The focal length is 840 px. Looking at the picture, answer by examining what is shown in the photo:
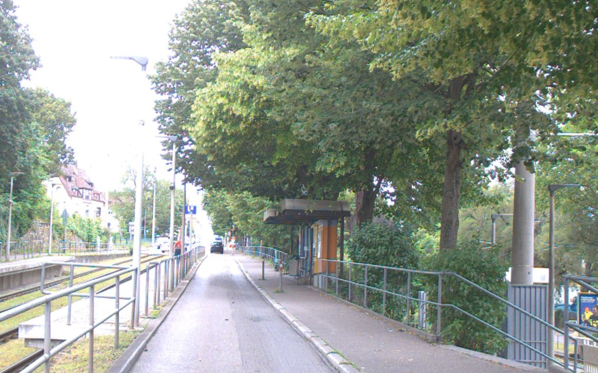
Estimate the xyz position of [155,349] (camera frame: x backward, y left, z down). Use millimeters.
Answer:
(-10790, 1874, 2041)

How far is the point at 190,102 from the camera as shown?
2846 cm

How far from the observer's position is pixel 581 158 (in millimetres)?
16766

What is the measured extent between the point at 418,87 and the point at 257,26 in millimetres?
2982

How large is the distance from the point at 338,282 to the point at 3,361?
12.1 metres

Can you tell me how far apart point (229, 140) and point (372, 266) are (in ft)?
23.3

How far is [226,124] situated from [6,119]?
91.2 ft

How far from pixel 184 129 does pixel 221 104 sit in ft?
22.1

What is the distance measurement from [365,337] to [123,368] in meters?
4.74

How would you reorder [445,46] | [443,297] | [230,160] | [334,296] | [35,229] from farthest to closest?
[35,229] > [230,160] > [334,296] > [443,297] > [445,46]

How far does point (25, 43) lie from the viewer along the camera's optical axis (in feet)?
156

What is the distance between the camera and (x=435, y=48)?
8609 mm

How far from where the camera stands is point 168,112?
30.1m

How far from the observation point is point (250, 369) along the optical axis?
9.50 metres

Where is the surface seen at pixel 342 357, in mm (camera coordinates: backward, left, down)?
(-9951, -514, 1948)

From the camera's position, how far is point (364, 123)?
13.8 metres

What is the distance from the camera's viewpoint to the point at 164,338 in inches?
479

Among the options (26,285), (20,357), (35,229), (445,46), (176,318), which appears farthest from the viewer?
(35,229)

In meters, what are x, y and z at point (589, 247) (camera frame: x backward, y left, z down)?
(-72.97, -24.68, 4.94)

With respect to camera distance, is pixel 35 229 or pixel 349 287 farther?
pixel 35 229

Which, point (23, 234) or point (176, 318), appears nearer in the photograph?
point (176, 318)

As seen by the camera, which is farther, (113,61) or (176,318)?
(176,318)

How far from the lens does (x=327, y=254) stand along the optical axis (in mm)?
25935
